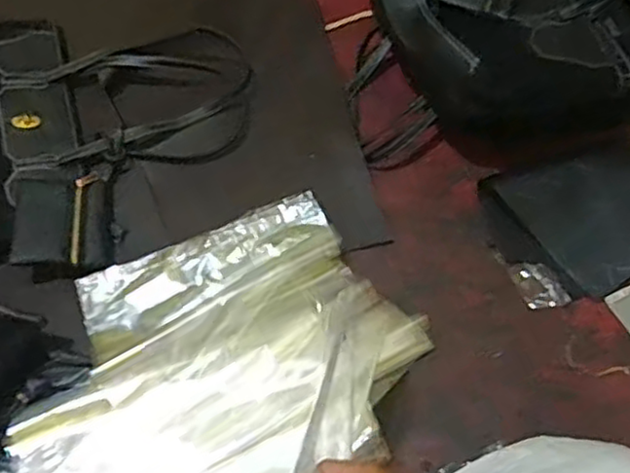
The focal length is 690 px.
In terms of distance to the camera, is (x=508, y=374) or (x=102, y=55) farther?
(x=102, y=55)

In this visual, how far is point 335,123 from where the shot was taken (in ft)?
3.083

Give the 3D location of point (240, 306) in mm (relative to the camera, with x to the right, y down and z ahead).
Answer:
(-82, 78, 773)

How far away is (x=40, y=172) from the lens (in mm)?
915

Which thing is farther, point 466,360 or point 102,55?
point 102,55

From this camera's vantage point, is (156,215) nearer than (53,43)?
Yes

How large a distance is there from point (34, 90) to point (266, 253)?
45.0 cm

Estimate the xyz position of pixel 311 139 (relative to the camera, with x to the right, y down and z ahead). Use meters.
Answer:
(-0.005, -0.129, 0.938)

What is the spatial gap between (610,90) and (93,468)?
0.750m

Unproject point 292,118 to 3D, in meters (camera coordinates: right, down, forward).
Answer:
(-0.030, -0.160, 0.952)

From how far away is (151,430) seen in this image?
0.719m

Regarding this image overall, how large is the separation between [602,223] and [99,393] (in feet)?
2.042

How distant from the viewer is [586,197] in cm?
85.4

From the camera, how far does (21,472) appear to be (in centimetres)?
70.8

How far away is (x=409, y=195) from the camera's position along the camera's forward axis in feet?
2.908

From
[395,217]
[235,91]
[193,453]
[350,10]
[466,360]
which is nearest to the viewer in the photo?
[193,453]

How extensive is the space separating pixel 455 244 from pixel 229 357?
0.313m

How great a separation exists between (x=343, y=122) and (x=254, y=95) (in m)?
0.132

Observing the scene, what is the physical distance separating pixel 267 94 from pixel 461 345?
439 millimetres

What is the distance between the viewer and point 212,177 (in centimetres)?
92.9

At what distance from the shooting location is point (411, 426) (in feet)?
2.446

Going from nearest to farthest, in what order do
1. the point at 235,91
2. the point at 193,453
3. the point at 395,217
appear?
the point at 193,453, the point at 395,217, the point at 235,91

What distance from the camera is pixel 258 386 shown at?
73.1 cm
